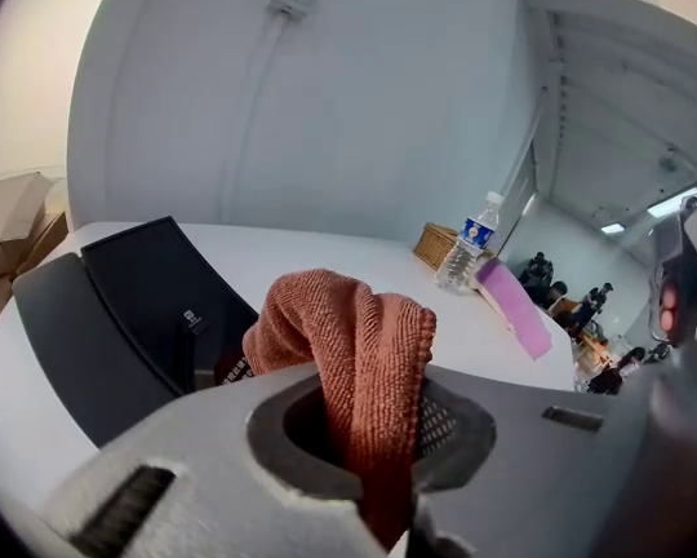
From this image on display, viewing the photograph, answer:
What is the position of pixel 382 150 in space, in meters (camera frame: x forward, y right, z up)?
(0.506, 0.099, 0.387)

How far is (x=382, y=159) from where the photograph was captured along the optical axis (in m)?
0.527

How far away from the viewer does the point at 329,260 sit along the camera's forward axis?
36.0 cm

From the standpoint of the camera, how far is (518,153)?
1068mm

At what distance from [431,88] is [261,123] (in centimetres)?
55.7

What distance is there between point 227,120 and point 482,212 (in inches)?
21.41

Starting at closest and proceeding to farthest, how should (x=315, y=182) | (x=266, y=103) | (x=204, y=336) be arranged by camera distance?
(x=204, y=336) < (x=266, y=103) < (x=315, y=182)

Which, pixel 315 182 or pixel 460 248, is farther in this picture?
pixel 315 182

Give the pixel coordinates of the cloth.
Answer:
(345, 332)

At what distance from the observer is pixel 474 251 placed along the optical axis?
0.337 meters

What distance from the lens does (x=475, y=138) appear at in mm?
687

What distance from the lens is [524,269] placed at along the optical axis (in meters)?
3.202

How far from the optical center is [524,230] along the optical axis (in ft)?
10.142

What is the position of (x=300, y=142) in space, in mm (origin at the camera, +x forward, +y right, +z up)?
(393, -121, 319)

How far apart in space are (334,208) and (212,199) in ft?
1.069

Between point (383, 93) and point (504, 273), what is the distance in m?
0.567

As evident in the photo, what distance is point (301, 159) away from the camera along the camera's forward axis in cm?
42.0

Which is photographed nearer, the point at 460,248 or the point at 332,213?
the point at 460,248
